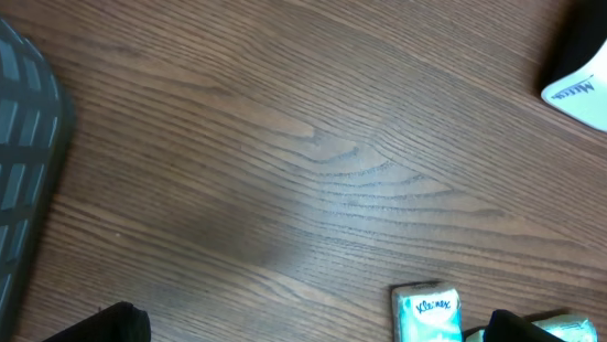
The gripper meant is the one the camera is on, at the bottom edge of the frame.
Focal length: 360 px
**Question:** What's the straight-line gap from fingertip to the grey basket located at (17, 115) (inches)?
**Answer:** About 7.6 inches straight-line.

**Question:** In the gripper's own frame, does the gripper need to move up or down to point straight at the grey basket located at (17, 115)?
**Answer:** In the end effector's frame, pointing straight at the grey basket located at (17, 115) requires the gripper to move up.

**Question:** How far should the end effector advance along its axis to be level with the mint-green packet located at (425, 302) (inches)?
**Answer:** 5.9 inches from the fingertips.

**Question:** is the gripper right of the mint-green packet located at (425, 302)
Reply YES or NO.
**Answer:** NO

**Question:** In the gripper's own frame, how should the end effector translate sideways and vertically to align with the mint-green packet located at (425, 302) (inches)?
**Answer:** The gripper should go 3.5 inches right and 5.0 inches down.

